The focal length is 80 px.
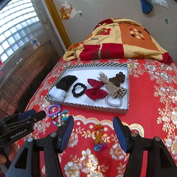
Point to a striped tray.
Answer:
(88, 106)

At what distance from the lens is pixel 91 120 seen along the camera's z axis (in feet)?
0.821

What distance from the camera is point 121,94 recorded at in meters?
0.271

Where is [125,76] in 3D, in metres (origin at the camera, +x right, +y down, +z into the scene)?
(0.153, -0.051, 0.327)

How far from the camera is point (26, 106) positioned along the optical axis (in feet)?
1.600

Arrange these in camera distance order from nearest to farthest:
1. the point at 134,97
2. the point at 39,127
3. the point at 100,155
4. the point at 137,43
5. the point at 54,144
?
1. the point at 54,144
2. the point at 100,155
3. the point at 134,97
4. the point at 39,127
5. the point at 137,43

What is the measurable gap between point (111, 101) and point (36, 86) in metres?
0.583

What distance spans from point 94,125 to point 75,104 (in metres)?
0.091

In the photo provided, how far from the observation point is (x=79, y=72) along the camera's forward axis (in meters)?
0.441

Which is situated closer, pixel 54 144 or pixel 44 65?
pixel 54 144

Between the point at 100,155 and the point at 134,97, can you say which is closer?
the point at 100,155

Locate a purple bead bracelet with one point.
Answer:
(54, 109)

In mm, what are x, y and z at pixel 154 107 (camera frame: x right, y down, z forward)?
(219, 57, 210)

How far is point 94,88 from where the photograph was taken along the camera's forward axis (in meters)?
0.299

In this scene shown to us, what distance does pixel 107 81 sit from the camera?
0.305 m

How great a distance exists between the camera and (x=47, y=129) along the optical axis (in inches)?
10.58

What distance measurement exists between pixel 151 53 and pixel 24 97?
87.2cm

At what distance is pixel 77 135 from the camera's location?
22.9 cm

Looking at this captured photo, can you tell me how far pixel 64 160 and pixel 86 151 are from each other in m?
0.081
